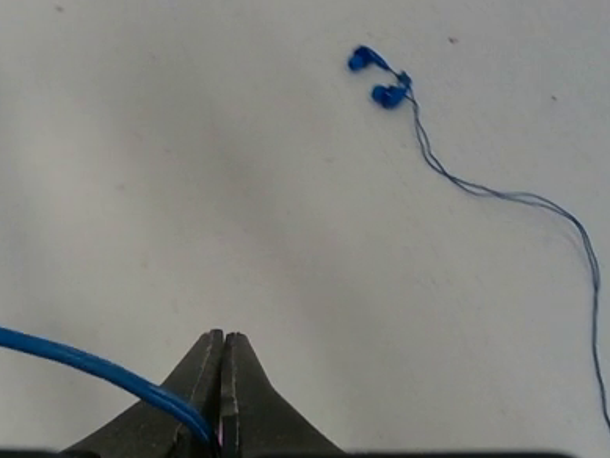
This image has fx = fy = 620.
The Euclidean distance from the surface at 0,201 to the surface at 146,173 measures 10.6 centimeters.
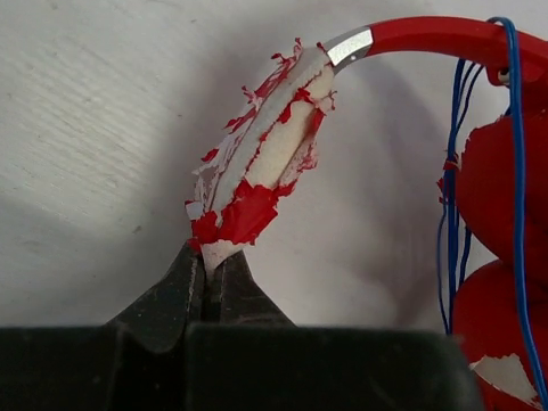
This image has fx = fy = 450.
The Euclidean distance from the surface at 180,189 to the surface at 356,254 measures 9.2 centimeters.
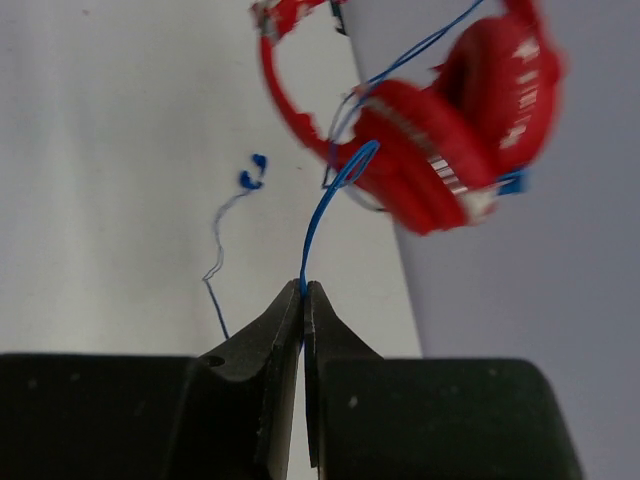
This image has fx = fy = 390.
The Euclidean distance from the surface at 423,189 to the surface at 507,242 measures 45.9 centimeters.
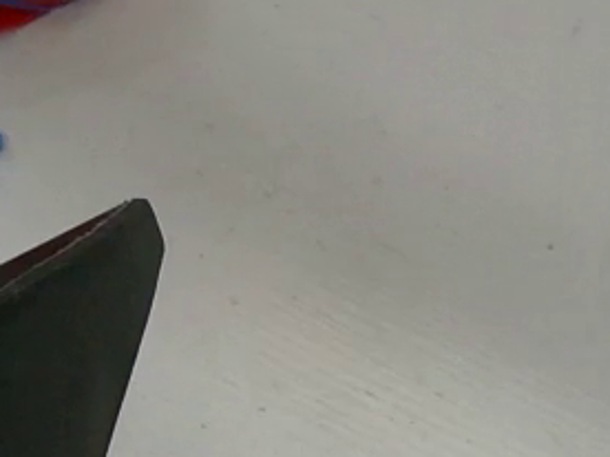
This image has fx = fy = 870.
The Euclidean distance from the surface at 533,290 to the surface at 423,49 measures 12.4 centimeters.
